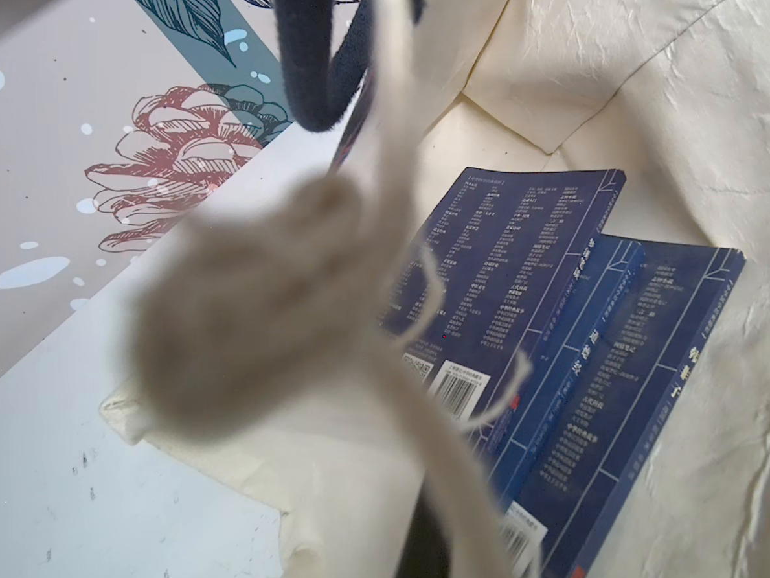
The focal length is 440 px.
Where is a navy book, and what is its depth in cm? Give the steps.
Location: (596, 451)
Edge pixels: (541, 555), (698, 246)
Size in the image = √((698 - 541)² + (555 - 246)²) = 347 px
True size ≈ 15.1 cm
Depth = focal length × true size / size in the image = 440 × 15.1 / 347 = 19.1 cm
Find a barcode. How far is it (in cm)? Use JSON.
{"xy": [458, 384], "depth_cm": 22.4}
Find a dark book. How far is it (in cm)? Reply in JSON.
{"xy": [522, 427], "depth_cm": 19.5}
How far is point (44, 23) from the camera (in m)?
0.436
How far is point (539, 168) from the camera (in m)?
0.333
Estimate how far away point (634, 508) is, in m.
0.162
